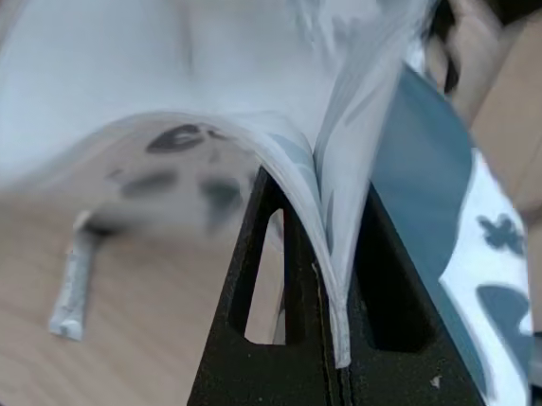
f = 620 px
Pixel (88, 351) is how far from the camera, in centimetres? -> It's 32.1 centimetres away.
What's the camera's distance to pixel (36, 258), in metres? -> Approximately 0.346 metres.
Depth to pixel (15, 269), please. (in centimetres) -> It's about 34.2 centimetres away.
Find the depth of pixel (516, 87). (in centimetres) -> 138.7 centimetres.
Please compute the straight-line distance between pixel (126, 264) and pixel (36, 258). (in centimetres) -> roughly 5.1 centimetres
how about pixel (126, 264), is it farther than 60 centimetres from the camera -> no
